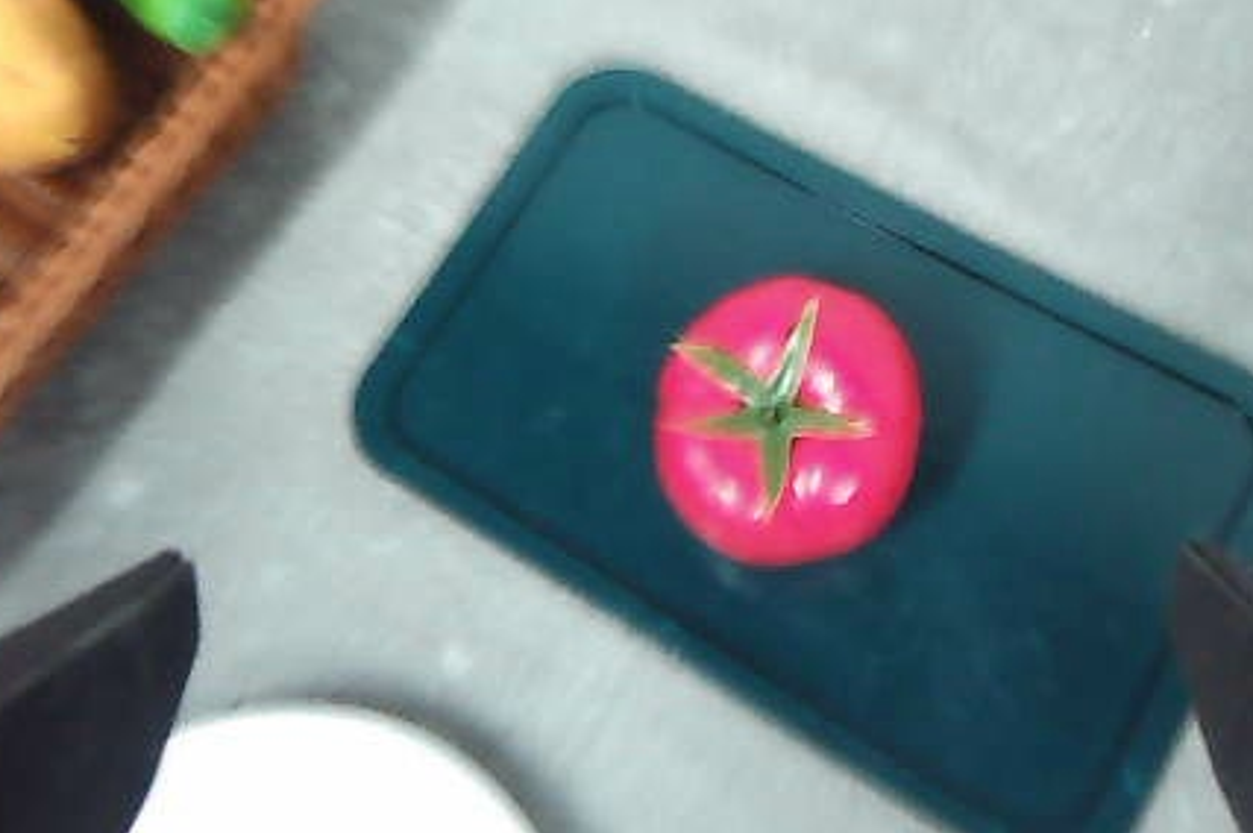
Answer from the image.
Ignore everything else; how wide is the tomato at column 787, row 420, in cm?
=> 7.2 centimetres.
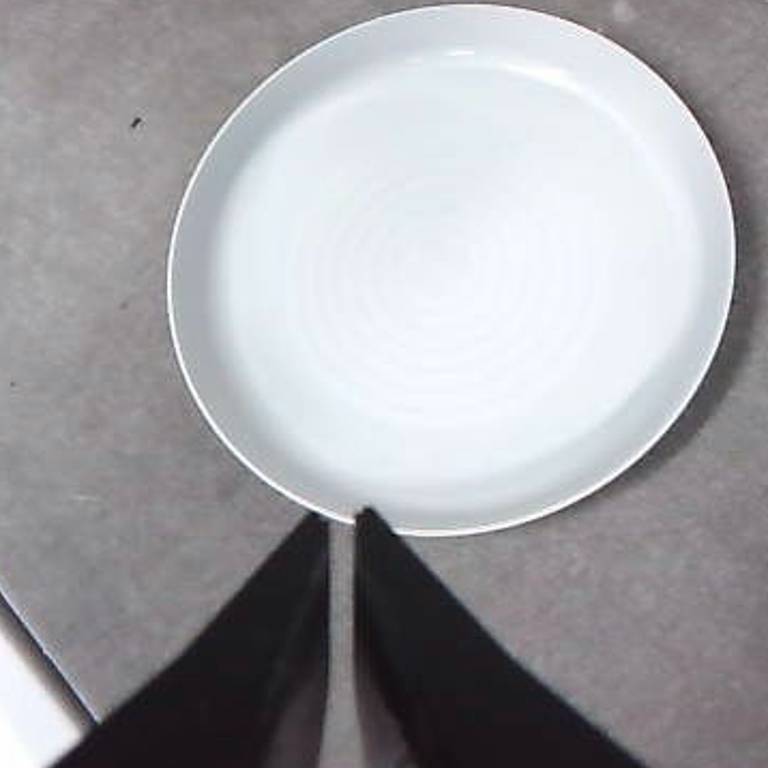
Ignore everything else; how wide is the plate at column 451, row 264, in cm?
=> 18.3 centimetres.
